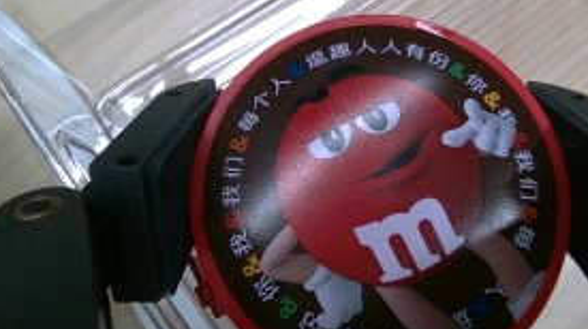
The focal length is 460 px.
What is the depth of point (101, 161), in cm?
7.1
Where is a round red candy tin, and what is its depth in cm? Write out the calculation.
Position in the image: (379, 208)
Edges: (193, 191), (567, 191)
Span in pixels = 567 − 193 = 374 px
True span ≈ 6.6 cm
Distance = focal length × true span ÷ span in pixels = 460 × 6.6 ÷ 374 = 8.1 cm
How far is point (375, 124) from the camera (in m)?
0.083
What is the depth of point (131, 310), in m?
0.165
